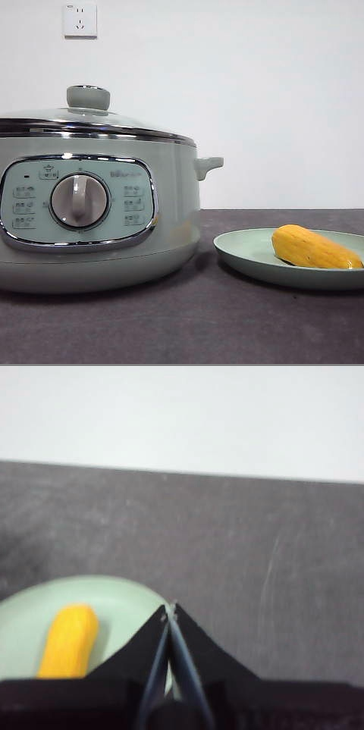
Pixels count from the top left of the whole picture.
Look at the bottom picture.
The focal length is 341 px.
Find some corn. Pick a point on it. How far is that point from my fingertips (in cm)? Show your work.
Where the fingertips would meet: at (169, 613), depth ≈ 13.4 cm
Corn: at (69, 641), depth ≈ 29.3 cm
Ahead = object depth − fingertip depth = 29.3 − 13.4 = 15.9 cm
Right of the fingertips ≈ -8.6 cm
Down from the fingertips ≈ 5.4 cm
Total distance = √(ahead² + right² + down²) = √(15.9² + (-8.6)² + 5.4²) = 18.9 cm
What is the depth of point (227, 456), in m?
0.753
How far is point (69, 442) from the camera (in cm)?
80.4
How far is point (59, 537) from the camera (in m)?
0.521
